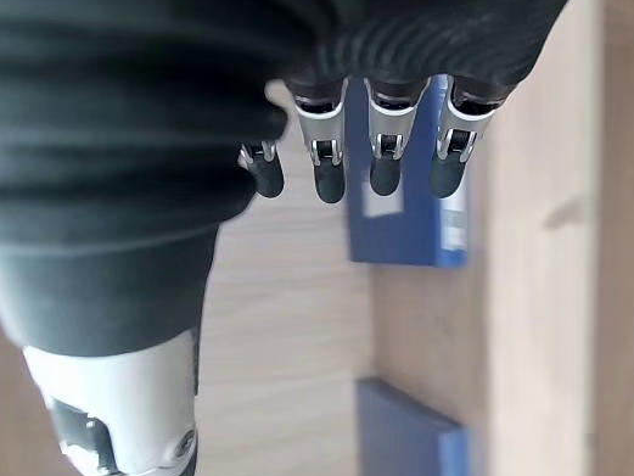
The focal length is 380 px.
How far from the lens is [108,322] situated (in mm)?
56

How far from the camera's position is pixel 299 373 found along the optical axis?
0.50m

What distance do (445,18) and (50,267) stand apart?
0.08 meters

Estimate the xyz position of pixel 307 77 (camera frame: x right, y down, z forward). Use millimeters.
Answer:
(-2, -33, 83)

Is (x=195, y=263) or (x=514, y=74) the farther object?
(x=514, y=74)

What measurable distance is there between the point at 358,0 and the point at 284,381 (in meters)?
0.49

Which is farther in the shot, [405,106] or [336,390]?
[336,390]

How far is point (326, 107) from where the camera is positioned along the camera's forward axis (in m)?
0.14

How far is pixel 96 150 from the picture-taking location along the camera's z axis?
1.81 inches

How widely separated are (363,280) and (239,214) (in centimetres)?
48.2

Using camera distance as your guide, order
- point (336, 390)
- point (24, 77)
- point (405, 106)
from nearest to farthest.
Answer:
point (24, 77), point (405, 106), point (336, 390)

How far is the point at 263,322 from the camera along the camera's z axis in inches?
19.07

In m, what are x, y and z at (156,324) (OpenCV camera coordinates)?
(-0.026, 0.014, 0.061)

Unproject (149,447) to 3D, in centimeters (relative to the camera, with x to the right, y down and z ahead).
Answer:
(-3.5, 4.3, 7.5)

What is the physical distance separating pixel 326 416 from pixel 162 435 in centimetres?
48.9

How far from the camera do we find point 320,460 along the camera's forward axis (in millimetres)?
508

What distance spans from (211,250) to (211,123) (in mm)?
25

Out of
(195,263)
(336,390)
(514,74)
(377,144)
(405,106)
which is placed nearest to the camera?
(195,263)

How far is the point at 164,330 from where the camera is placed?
0.06 meters

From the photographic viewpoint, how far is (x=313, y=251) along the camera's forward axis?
0.51 m

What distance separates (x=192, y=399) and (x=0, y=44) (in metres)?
0.07

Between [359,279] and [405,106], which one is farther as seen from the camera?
[359,279]

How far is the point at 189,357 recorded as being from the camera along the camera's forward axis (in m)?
0.07
